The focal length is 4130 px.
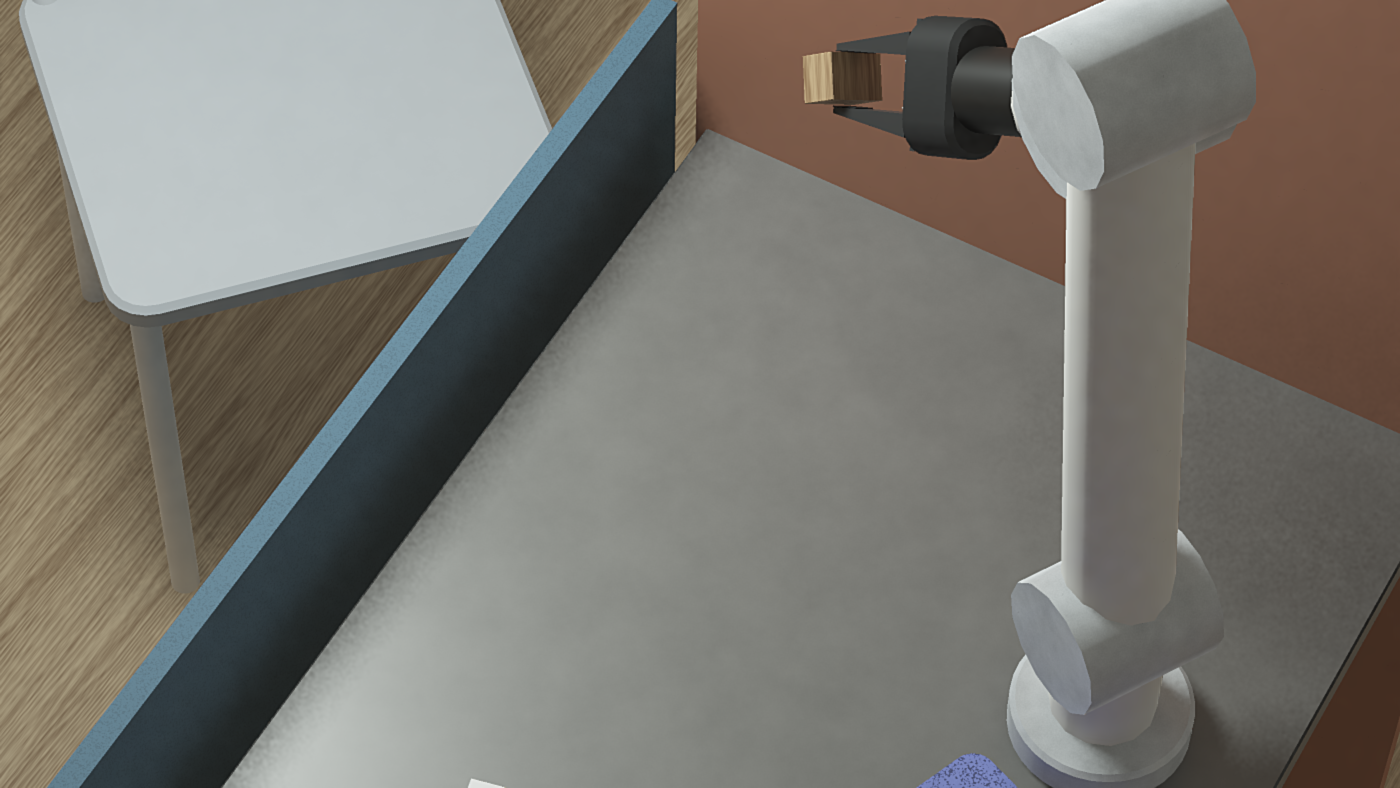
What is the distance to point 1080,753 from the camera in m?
3.069

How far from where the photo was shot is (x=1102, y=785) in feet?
10.053

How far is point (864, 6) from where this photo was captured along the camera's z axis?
324.5cm

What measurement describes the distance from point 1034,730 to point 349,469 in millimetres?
560

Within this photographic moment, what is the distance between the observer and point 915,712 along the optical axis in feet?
10.269

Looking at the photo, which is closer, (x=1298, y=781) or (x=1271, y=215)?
(x=1271, y=215)

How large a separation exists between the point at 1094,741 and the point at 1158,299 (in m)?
0.480

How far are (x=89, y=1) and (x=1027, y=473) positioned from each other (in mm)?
1142

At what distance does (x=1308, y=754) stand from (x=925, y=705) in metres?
0.677

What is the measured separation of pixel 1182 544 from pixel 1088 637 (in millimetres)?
104

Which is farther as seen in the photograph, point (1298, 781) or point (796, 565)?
point (1298, 781)

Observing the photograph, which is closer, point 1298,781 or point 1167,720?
point 1167,720

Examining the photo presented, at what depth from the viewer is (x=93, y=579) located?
4.070m

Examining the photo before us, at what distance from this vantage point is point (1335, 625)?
3182mm

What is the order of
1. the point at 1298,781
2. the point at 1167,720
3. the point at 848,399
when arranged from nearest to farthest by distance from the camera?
the point at 1167,720
the point at 848,399
the point at 1298,781

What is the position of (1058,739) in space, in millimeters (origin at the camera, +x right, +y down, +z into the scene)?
(267, 258, 3076)

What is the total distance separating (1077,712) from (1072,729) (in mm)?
82

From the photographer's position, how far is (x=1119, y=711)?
3.036 metres

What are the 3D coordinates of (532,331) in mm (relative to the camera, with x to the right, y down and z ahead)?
(-139, -52, 3415)

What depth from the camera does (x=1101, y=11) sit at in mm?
2594

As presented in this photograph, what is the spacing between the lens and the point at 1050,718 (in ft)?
10.129

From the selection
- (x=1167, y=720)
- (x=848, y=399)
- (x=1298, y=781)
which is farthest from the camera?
(x=1298, y=781)

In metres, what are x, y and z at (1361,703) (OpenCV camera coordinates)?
(0.576, 0.269, 3.592)
